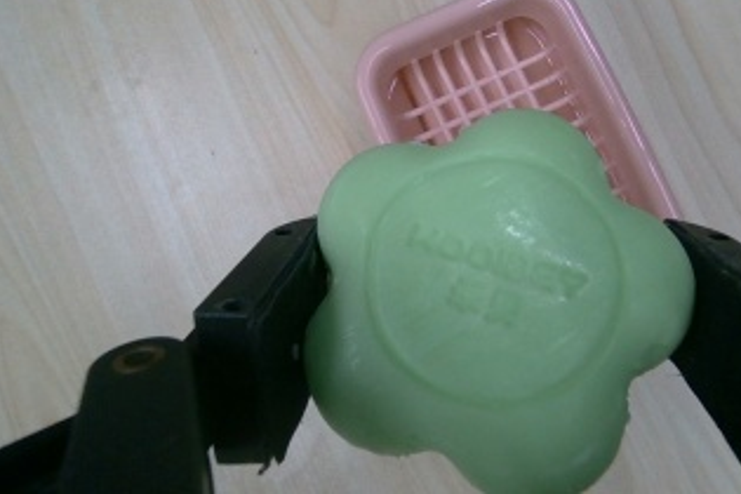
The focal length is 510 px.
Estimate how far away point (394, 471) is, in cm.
20.0
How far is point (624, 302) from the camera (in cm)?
7.2
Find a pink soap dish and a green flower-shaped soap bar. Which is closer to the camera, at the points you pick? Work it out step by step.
Pink soap dish: at (495, 52), depth ≈ 19.4 cm
Green flower-shaped soap bar: at (506, 304), depth ≈ 7.1 cm
Compare the depths: 7.1 < 19.4
Answer: green flower-shaped soap bar
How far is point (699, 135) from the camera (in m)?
0.209
